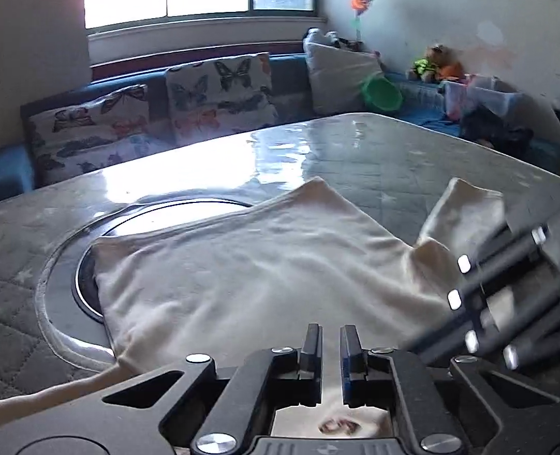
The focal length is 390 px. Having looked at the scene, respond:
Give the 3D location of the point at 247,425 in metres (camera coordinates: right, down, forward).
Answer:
(-0.007, 0.037, 0.065)

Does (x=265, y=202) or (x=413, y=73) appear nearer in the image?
(x=265, y=202)

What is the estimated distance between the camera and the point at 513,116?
1.811 m

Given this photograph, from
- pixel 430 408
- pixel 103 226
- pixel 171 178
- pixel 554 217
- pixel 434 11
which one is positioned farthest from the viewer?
pixel 434 11

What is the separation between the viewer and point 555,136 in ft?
5.730

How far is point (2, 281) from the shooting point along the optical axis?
13.07 inches

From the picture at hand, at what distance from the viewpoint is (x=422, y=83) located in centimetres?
226.3

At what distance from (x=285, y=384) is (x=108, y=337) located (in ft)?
0.737

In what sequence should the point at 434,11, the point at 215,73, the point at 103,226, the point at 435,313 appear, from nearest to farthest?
the point at 435,313 → the point at 103,226 → the point at 215,73 → the point at 434,11

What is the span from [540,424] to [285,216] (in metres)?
0.377

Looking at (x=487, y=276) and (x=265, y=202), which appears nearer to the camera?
(x=487, y=276)

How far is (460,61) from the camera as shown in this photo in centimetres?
212.8

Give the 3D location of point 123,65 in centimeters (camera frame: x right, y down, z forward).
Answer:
(-96.4, -96.5, 204.4)

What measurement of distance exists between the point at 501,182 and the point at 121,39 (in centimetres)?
249.4

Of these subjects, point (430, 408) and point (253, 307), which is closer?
point (430, 408)

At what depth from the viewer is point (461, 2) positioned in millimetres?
1947

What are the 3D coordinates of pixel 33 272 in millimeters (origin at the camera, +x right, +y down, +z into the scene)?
(-261, 44, 345)

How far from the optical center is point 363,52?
276.6 centimetres

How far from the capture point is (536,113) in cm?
180.6

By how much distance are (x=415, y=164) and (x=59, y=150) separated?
59.80 inches

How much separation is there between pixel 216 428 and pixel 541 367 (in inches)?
5.46

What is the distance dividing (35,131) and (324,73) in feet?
5.359

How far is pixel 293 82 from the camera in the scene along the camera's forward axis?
2.222 m
